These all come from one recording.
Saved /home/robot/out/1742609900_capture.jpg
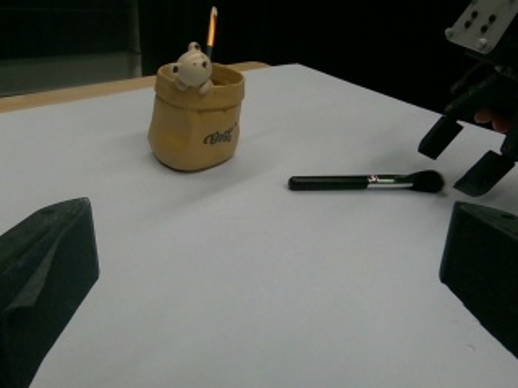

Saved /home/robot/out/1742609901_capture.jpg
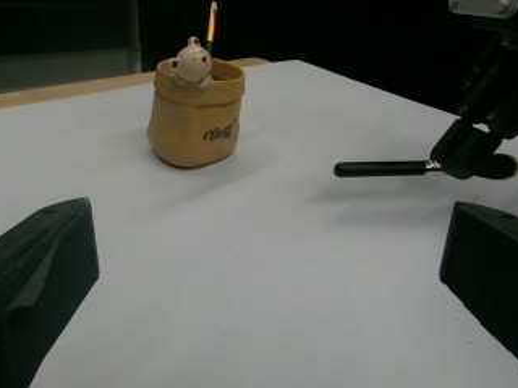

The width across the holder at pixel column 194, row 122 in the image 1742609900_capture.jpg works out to 7.6 cm.
